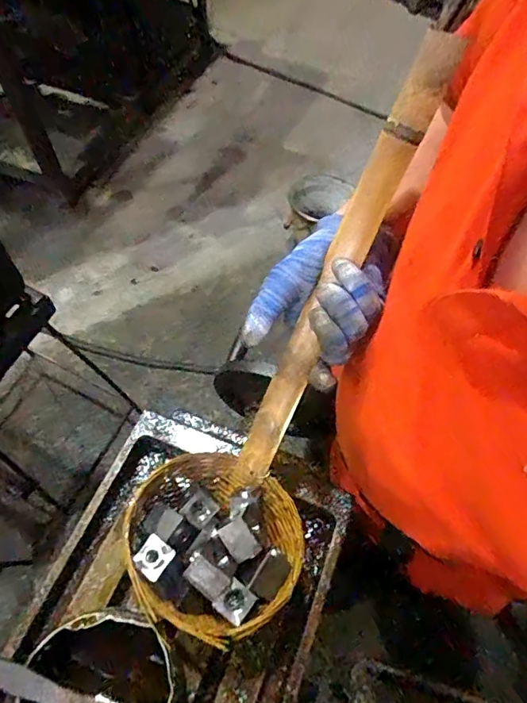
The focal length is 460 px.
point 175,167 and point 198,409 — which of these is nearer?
point 198,409

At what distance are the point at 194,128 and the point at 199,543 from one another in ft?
6.91

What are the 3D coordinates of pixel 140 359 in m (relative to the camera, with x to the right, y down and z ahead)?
(-0.399, 0.027, 1.505)

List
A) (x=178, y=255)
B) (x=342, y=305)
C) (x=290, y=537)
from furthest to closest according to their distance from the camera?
1. (x=178, y=255)
2. (x=290, y=537)
3. (x=342, y=305)

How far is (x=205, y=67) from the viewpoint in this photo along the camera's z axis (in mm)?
2339

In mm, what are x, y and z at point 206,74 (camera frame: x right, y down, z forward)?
(-287, -1402, 2341)

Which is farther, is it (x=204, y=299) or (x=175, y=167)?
(x=175, y=167)

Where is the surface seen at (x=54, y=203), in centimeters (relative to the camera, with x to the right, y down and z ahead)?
(-81.5, -57.7, 180.4)

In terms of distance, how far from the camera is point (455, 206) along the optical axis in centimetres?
26.6

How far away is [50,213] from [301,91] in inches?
54.81

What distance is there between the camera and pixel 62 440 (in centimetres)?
136.2

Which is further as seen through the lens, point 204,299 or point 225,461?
point 204,299

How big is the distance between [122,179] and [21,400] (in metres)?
0.96

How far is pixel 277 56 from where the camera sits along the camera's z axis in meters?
2.34

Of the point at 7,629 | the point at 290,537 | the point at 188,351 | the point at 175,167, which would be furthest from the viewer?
the point at 175,167

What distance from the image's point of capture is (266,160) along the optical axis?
2.07 metres

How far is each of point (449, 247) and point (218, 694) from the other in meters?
0.39

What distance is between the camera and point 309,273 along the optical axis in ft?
1.16

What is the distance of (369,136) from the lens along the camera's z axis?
7.089 ft

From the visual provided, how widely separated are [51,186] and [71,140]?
0.29 metres

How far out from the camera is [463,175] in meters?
0.27

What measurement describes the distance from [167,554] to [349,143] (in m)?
2.14

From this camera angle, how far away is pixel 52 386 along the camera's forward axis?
4.746 ft
